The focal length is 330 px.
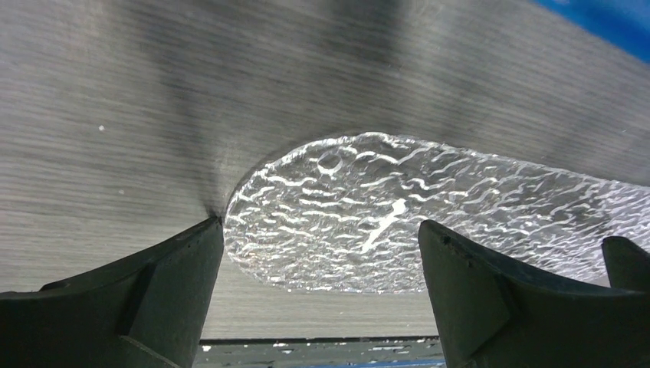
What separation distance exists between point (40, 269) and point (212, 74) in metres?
0.135

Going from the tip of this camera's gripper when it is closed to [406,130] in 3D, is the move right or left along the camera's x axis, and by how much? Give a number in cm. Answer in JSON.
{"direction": "right", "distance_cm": 3.4}

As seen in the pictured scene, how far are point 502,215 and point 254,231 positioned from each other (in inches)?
5.13

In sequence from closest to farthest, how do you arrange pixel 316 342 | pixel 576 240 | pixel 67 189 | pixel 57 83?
1. pixel 57 83
2. pixel 67 189
3. pixel 576 240
4. pixel 316 342

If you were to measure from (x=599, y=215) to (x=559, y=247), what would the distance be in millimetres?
32

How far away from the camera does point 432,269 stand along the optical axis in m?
0.129

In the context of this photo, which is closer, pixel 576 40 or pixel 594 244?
pixel 576 40

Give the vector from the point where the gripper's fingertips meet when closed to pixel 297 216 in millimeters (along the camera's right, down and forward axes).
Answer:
(-10, -4, 2)

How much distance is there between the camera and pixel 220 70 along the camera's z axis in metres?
0.099

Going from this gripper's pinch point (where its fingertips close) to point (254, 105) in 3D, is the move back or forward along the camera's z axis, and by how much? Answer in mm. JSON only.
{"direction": "back", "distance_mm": 40}

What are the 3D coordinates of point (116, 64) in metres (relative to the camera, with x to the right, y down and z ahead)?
(-0.059, -0.034, 0.093)

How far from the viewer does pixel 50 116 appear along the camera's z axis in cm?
10.1

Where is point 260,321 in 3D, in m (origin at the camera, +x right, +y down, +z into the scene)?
(-0.045, 0.095, 0.232)

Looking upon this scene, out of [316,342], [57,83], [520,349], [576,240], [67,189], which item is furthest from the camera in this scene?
[316,342]

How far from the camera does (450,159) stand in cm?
14.0

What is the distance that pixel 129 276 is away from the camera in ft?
0.265

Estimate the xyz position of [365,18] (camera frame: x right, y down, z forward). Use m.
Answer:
(0.012, -0.048, 0.094)

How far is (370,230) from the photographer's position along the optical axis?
167 millimetres

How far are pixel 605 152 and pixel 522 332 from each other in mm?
132

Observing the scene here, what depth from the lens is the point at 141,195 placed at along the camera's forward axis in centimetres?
13.0

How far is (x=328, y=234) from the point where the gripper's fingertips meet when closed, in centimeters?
1.6

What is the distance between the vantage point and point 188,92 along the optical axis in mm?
102

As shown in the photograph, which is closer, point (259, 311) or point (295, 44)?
point (295, 44)

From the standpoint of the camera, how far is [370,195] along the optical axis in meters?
0.148

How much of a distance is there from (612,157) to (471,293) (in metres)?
0.124

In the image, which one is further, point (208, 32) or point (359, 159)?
point (359, 159)

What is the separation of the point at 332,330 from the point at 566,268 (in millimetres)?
181
